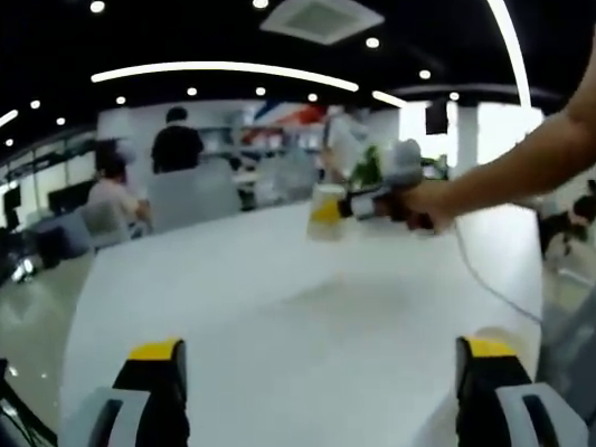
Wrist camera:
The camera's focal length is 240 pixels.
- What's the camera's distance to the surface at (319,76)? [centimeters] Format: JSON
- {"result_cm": 381.6}
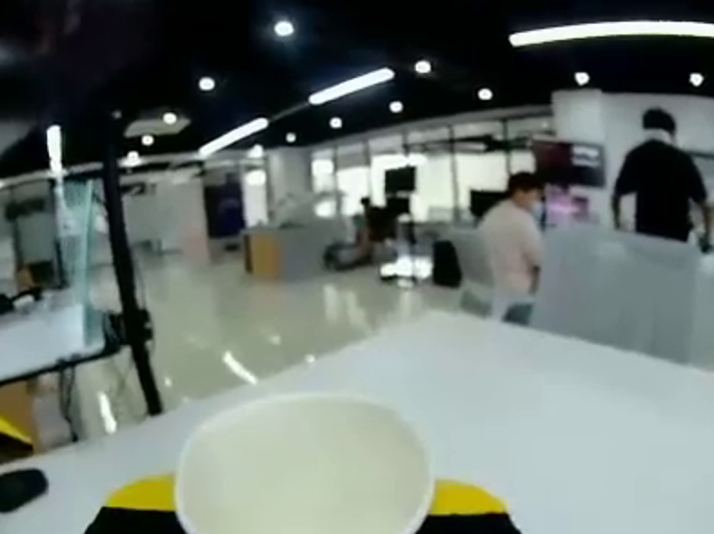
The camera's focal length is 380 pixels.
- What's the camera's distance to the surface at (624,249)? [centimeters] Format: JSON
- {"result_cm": 77.9}
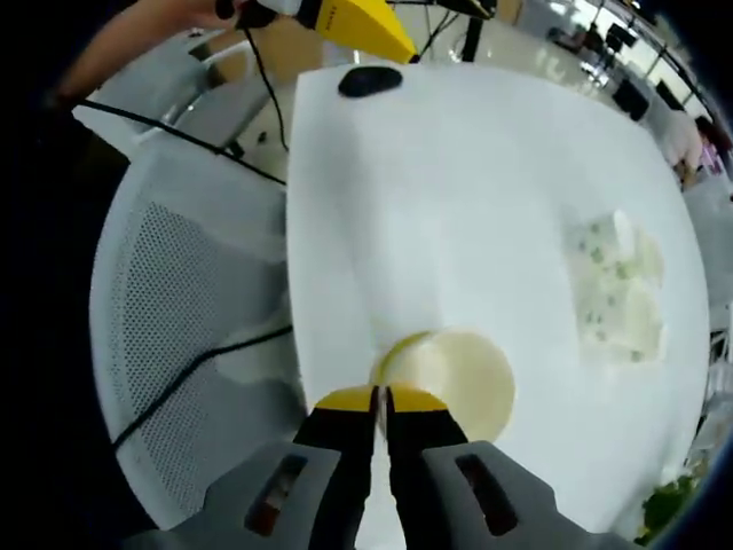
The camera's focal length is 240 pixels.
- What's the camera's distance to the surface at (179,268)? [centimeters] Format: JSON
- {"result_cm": 14.4}
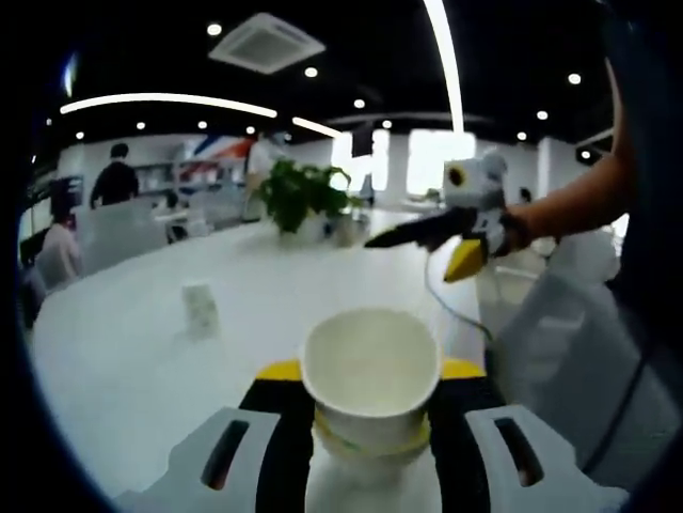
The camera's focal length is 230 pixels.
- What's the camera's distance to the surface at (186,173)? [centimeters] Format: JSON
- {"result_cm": 358.8}
